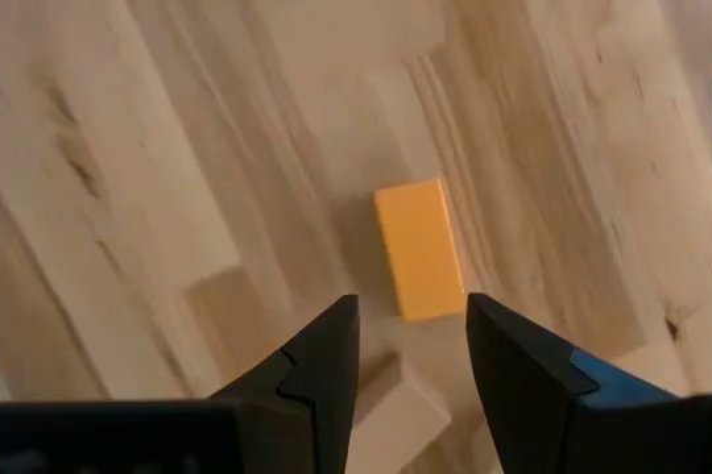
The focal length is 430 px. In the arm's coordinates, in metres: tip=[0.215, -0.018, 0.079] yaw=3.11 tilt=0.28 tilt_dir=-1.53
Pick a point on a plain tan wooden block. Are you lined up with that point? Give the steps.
Plain tan wooden block: at (402, 416)
Spot straight below the gripper: (404, 266)
Offset right in the image ≈ 0.000 m
Offset up in the image ≈ -0.063 m
Image right, in the arm's axes = (cos(yaw), sin(yaw)) = (cos(3.11), sin(3.11)) = (-1.000, 0.032)
Image up, in the arm's axes = (-sin(yaw), cos(yaw)) = (-0.032, -1.000)
Move = offset right × image right + offset up × image up = 0.000 × (-1.000, 0.032) + (-0.063) × (-0.032, -1.000) = (0.002, 0.063) m
New position = tip + move = (0.215, -0.018) + (0.002, 0.063) = (0.217, 0.045) m
Length of the move = √(0.002² + 0.063²) = 0.063 m
Lined up (within 0.02 m)? 0.063 ≥ 0.02, so no
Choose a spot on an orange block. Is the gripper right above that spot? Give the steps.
Orange block: at (412, 203)
Spot straight below the gripper: (404, 266)
Offset right in the image ≈ 0.003 m
Offset up in the image ≈ 0.028 m
Image right, in the arm's axes = (cos(yaw), sin(yaw)) = (cos(3.11), sin(3.11)) = (-1.000, 0.032)
Image up, in the arm's axes = (-sin(yaw), cos(yaw)) = (-0.032, -1.000)
Move = offset right × image right + offset up × image up = 0.003 × (-1.000, 0.032) + 0.028 × (-0.032, -1.000) = (-0.004, -0.028) m
New position = tip + move = (0.215, -0.018) + (-0.004, -0.028) = (0.211, -0.046) m
Length of the move = √((-0.004)² + (-0.028)²) = 0.028 m
Lined up (within 0.02 m)? 0.028 ≥ 0.02, so no
